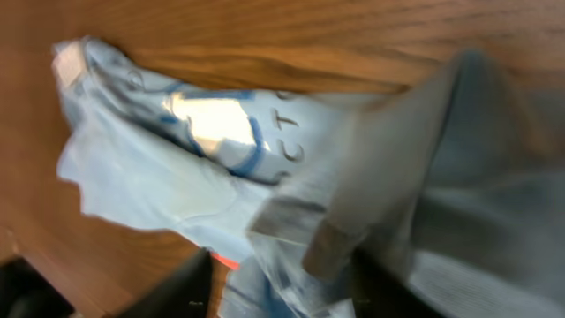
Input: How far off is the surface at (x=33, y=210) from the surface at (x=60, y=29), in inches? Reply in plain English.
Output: The actual distance between the surface at (x=60, y=29) and the surface at (x=33, y=210) is close to 14.4in.
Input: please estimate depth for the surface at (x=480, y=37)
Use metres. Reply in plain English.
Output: Relative to the camera, the surface at (x=480, y=37) sits at a depth of 0.110m.
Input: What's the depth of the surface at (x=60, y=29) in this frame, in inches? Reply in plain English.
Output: The surface at (x=60, y=29) lies at roughly 11.5in from the camera.
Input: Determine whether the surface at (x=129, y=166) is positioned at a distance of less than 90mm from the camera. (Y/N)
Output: N
